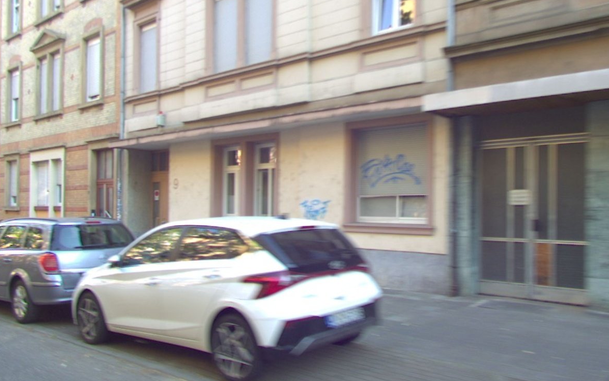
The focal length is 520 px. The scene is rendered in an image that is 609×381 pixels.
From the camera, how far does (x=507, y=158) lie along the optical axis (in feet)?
27.9

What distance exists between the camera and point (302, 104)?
1121 centimetres

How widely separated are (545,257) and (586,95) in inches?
98.6

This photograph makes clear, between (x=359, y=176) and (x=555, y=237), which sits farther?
(x=359, y=176)

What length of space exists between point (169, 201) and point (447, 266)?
8.58 metres

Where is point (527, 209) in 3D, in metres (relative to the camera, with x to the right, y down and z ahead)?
(3.66, 0.31, 8.25)

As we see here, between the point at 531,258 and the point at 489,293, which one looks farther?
the point at 489,293

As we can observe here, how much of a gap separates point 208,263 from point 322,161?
6.15 m

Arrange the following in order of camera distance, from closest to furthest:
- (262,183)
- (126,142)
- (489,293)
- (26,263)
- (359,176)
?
1. (26,263)
2. (489,293)
3. (359,176)
4. (262,183)
5. (126,142)

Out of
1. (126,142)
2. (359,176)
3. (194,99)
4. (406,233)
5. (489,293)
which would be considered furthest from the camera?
(126,142)

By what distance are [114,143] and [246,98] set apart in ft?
17.3

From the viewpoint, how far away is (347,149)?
10.4 metres

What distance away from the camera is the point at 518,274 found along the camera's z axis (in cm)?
826

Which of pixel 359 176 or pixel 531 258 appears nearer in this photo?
pixel 531 258

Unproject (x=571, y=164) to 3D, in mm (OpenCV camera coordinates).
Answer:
(4140, -401, 7797)

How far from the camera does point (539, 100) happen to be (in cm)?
741

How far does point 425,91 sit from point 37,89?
56.4ft

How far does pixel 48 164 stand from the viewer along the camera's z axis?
19678 mm

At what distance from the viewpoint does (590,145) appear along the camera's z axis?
7669 mm

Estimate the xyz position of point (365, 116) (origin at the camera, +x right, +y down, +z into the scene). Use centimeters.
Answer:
(119, -139, 995)

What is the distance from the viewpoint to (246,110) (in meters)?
12.2

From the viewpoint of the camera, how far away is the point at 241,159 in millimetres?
13977

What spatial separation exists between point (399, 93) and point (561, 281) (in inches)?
167
